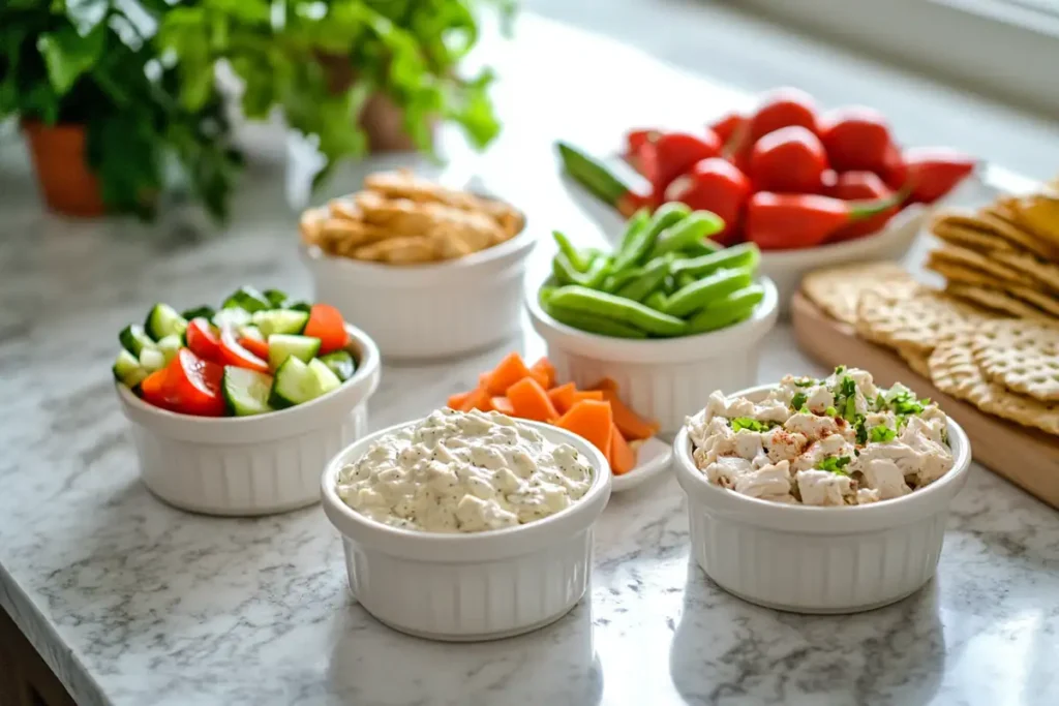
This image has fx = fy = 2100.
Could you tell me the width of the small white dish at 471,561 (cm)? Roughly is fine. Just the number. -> 9
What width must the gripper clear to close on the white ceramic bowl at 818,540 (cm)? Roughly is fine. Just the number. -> 9
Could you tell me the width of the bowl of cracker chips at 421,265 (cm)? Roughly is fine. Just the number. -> 10
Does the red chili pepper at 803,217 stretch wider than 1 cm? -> Yes
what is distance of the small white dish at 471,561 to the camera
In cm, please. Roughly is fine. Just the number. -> 72
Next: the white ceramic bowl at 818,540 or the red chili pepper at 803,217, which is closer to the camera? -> white ceramic bowl
